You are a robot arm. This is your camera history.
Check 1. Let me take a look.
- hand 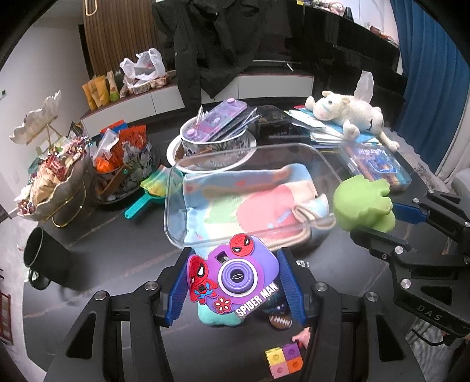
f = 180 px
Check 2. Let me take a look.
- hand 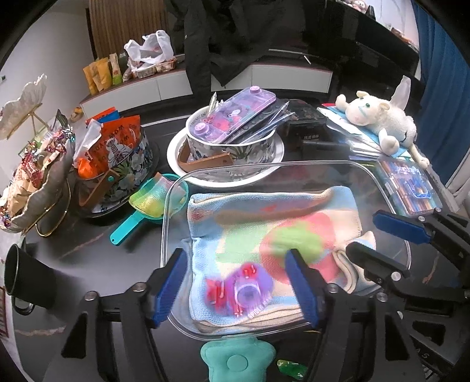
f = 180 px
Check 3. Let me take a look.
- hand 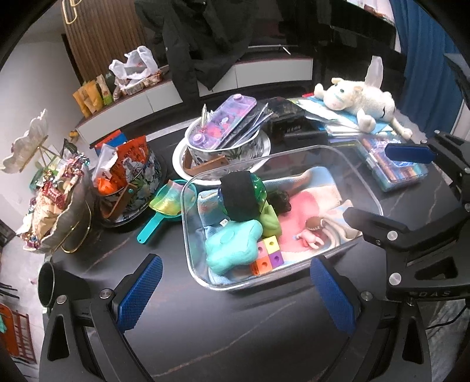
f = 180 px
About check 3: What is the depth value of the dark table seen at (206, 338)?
Roughly 19.6 cm.
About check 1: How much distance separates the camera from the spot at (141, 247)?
About 27.0 cm.
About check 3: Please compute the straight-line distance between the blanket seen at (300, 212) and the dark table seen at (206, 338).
My estimate is 23.3 cm.
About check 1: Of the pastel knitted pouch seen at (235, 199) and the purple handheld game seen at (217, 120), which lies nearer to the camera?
The pastel knitted pouch.
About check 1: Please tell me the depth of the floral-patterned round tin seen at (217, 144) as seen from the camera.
31.9 cm.
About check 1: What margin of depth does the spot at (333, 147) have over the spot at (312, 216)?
By about 16.6 cm.
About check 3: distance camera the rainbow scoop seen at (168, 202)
It's roughly 27.1 cm from the lens.
